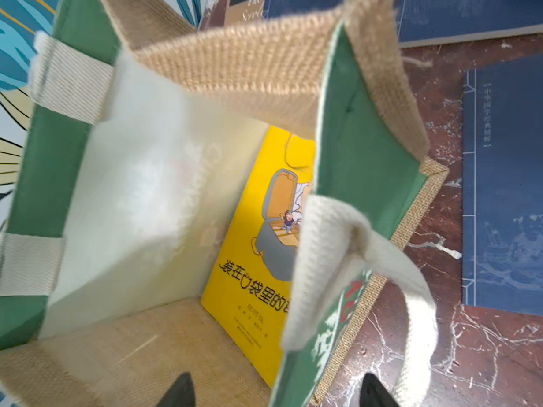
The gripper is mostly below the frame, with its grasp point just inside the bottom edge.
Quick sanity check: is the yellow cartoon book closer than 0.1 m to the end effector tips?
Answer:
no
